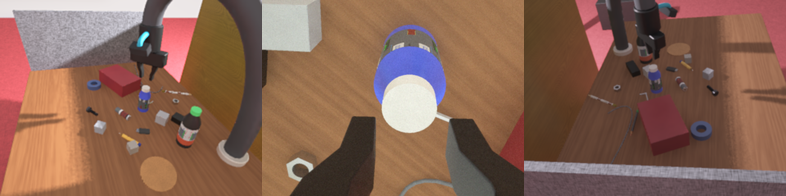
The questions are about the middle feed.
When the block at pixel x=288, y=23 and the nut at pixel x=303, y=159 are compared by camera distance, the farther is the nut.
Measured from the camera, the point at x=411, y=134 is 12.3 inches away.
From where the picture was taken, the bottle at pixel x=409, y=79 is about 7.2 inches away.
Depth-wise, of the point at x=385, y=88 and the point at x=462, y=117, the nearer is the point at x=385, y=88.
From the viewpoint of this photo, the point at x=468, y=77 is 11.3 inches away.
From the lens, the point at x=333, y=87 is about 11.7 inches away.
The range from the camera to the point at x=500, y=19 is 10.4 inches.
